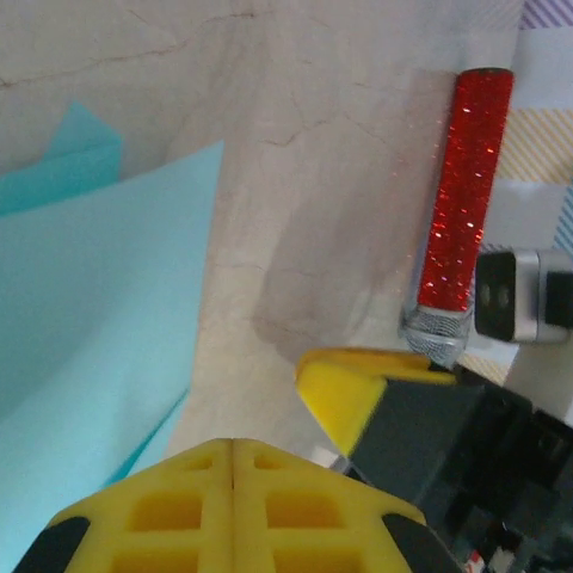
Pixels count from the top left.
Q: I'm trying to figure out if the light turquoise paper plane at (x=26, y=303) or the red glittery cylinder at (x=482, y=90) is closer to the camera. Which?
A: the light turquoise paper plane
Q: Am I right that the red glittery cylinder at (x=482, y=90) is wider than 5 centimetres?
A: no
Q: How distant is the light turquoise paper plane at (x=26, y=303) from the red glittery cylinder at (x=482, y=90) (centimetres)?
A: 36.7 centimetres
